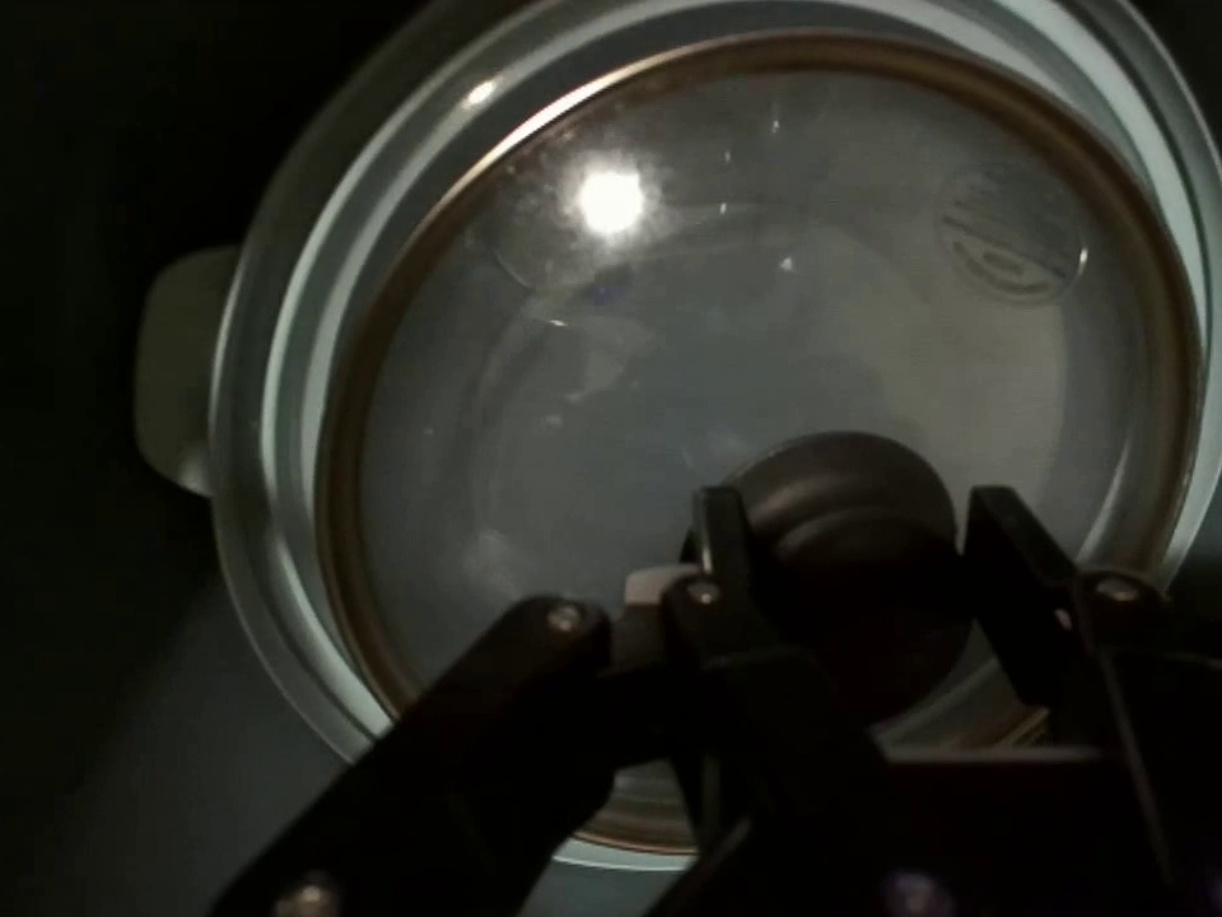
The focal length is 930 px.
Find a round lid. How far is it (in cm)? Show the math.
Pixel: (802, 237)
Edge pixels: (327, 417), (1178, 258)
Span in pixels = √((1178 - 327)² + (417 - 258)²) = 866 px
Real span ≈ 17.7 cm
Distance = focal length · real span / span in pixels = 930 · 17.7 / 866 = 19.0 cm
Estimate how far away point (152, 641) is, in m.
0.189
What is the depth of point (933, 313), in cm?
20.2
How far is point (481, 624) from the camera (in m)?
0.201
